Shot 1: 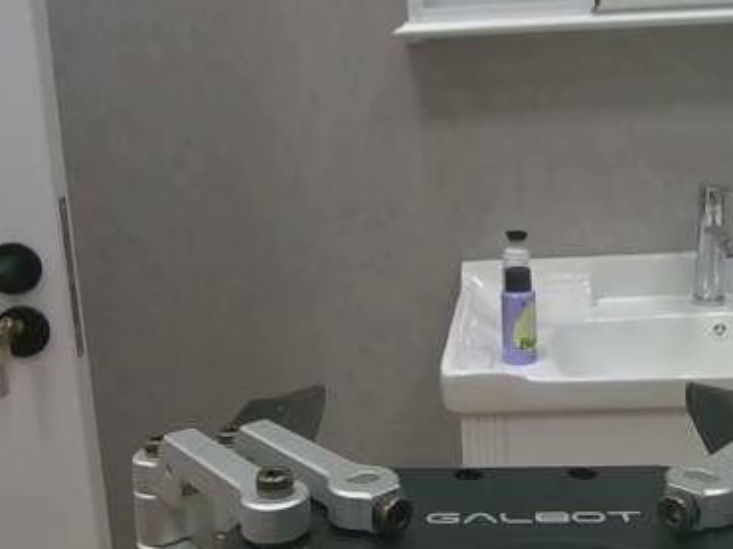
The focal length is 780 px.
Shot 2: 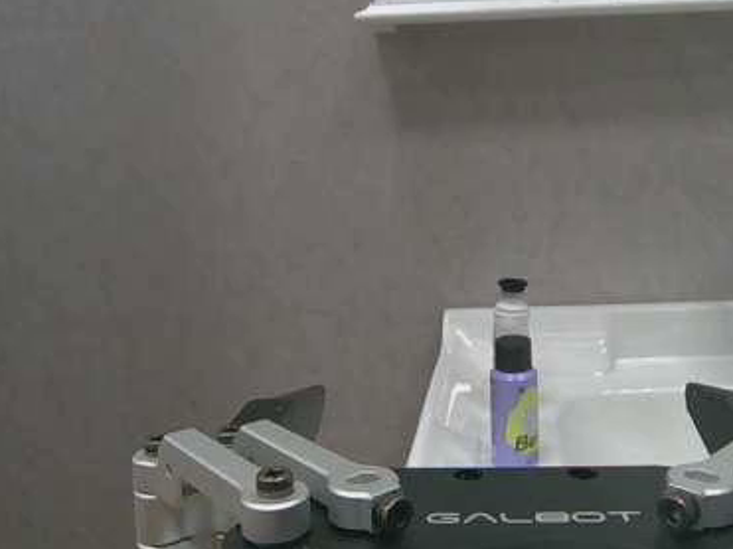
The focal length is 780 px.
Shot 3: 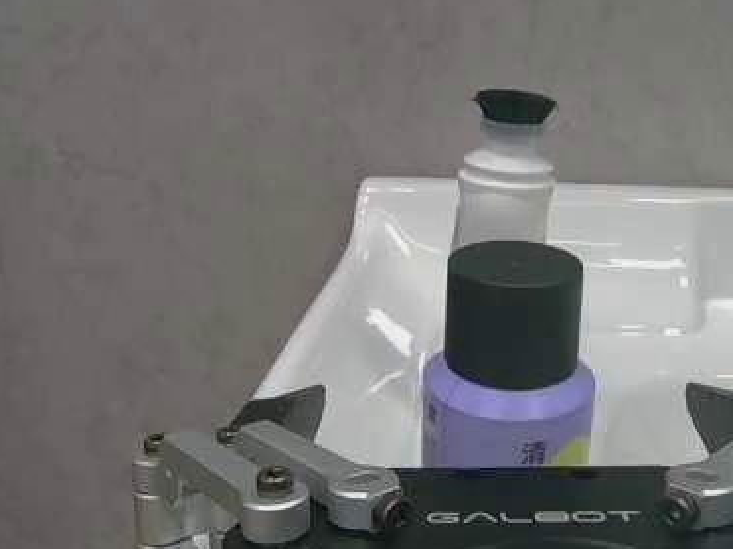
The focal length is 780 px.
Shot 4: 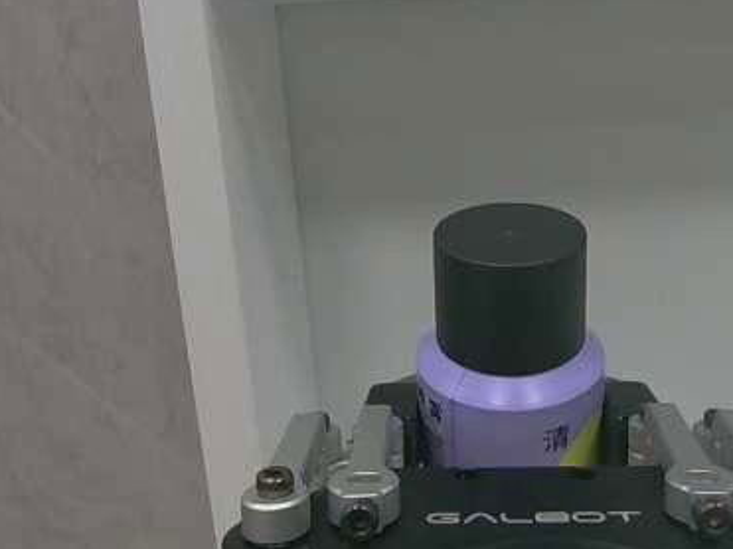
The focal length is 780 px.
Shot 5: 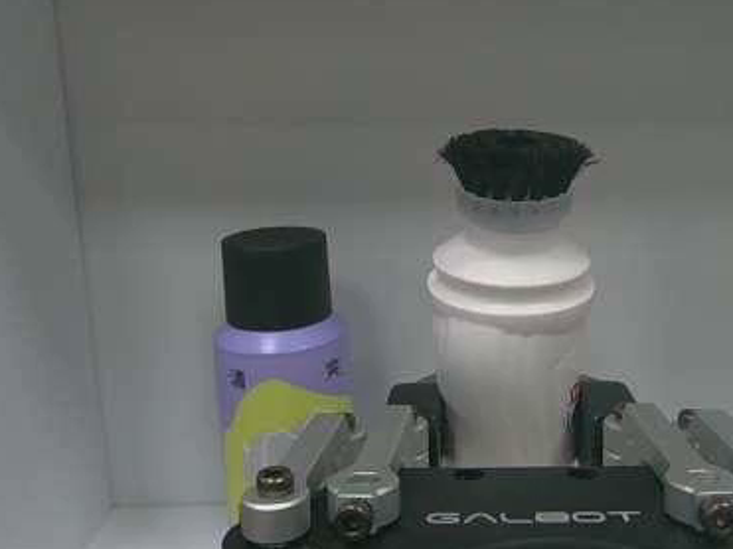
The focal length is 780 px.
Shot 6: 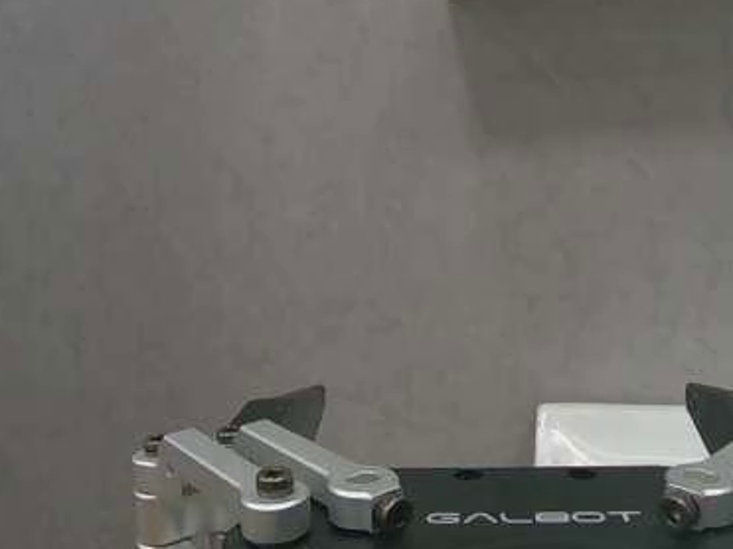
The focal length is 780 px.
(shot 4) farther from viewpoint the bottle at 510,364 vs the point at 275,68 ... The point at 275,68
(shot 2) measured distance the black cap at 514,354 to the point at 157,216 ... 1.9 ft
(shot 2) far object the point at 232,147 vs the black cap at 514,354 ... The point at 232,147
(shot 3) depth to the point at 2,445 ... 2.1 ft
